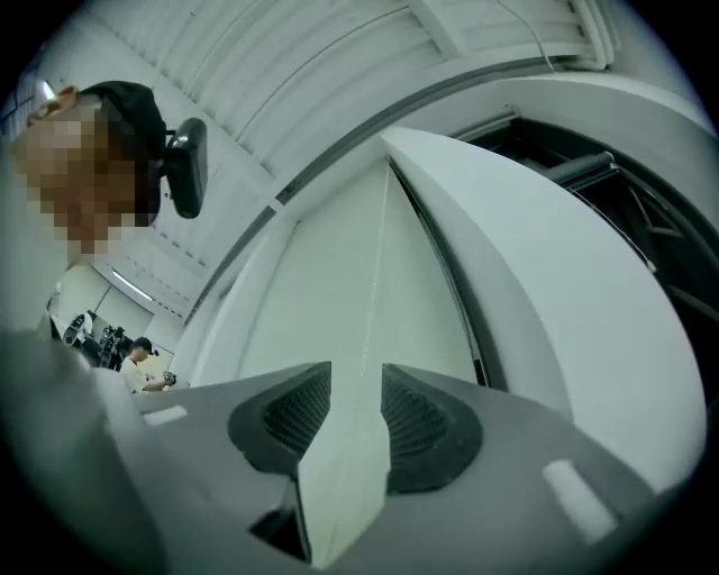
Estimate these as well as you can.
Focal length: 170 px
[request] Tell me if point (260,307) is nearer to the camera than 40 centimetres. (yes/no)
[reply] no
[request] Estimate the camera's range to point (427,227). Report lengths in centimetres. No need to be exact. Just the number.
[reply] 37
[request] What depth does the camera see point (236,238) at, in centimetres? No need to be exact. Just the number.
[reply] 137
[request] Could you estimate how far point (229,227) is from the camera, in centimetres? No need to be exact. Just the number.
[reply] 144
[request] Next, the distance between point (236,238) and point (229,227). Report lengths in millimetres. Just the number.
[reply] 224
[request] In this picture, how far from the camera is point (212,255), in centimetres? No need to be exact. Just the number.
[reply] 174
